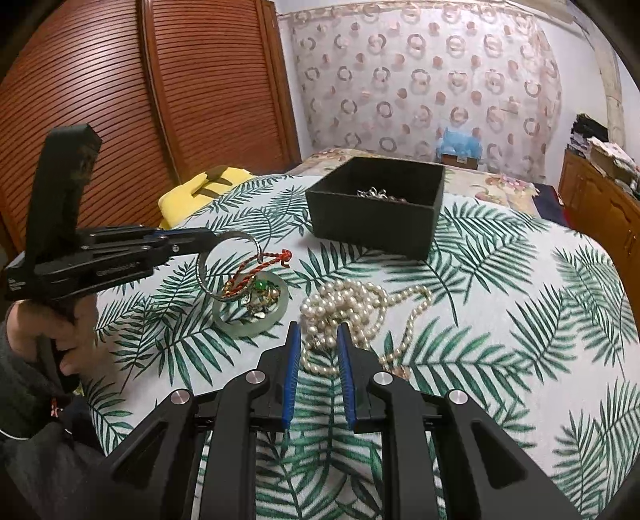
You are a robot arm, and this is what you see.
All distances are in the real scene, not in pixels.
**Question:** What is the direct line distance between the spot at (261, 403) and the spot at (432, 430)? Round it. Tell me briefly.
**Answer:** Best guess: 6 centimetres.

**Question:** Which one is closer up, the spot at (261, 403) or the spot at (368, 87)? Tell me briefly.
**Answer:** The spot at (261, 403), I think.

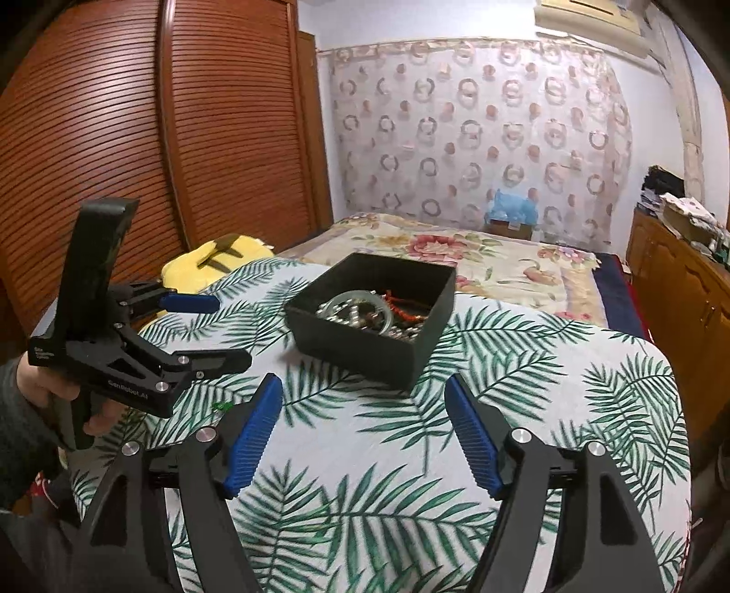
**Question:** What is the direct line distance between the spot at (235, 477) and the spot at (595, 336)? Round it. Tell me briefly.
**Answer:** Best guess: 35 centimetres.

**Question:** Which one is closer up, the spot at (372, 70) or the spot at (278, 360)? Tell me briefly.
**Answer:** The spot at (278, 360), I think.

